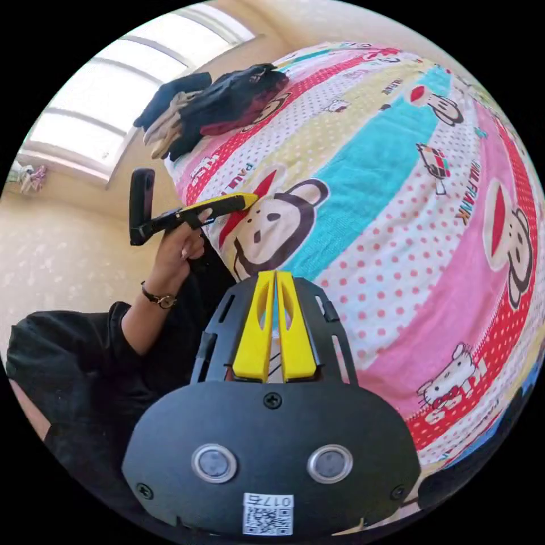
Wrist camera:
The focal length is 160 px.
Which is farther out, point (x=163, y=283) or point (x=201, y=319)? Return JSON. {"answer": "point (x=201, y=319)"}
Which is farther out, point (x=307, y=344) or point (x=183, y=271)? Return JSON. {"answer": "point (x=183, y=271)"}
Which is farther out, point (x=255, y=271) or point (x=184, y=336)? Return JSON. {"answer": "point (x=184, y=336)"}
